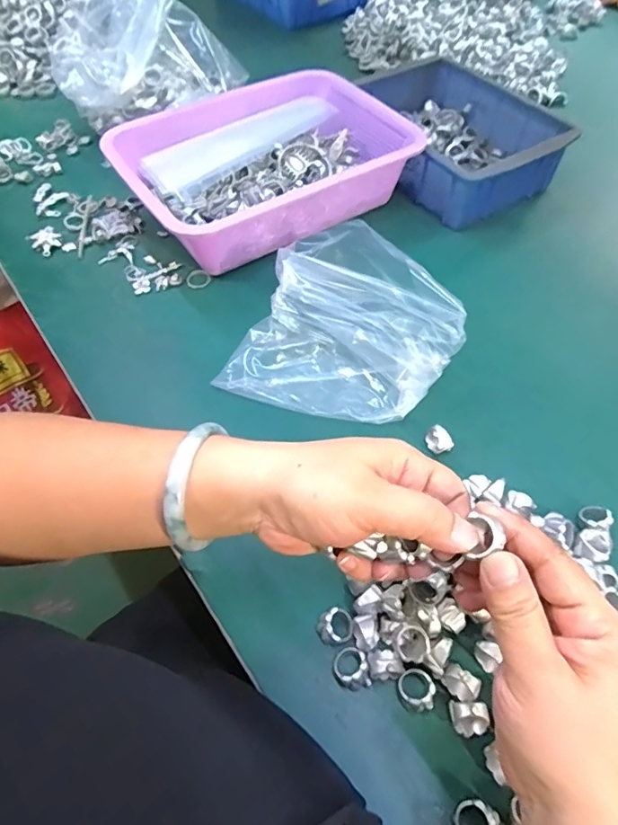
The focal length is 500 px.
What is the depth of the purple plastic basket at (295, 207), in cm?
56.8
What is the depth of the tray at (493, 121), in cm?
62.5
